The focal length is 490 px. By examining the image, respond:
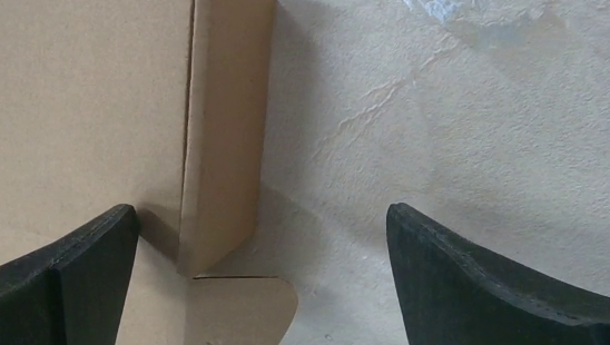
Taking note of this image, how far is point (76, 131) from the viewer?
148 millimetres

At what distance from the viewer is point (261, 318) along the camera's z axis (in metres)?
0.17

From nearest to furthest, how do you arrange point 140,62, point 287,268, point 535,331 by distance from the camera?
point 535,331, point 140,62, point 287,268

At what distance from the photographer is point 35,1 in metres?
0.14

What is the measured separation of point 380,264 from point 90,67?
120 mm

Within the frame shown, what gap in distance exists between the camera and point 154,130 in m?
0.14

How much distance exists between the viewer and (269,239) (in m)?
0.19

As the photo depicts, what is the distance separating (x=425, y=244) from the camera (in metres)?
0.12

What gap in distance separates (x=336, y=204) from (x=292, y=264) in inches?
1.25

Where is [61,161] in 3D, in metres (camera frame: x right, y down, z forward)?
(-0.080, -0.003, 0.152)

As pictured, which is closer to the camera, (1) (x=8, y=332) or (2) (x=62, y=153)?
(1) (x=8, y=332)

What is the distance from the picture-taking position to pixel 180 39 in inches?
5.24

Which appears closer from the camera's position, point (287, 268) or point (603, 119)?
point (603, 119)

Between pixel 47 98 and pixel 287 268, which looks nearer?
pixel 47 98

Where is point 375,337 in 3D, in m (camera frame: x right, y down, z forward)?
(0.026, 0.063, 0.188)

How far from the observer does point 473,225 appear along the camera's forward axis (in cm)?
16.8

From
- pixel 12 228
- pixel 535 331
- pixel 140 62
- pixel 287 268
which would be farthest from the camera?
pixel 287 268

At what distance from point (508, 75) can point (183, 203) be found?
108mm

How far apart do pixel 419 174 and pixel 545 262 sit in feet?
0.16

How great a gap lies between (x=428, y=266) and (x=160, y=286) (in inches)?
3.27

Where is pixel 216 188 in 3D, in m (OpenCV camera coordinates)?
(-0.029, 0.005, 0.154)

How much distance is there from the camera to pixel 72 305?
3.79 inches

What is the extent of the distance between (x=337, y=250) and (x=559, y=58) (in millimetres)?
97
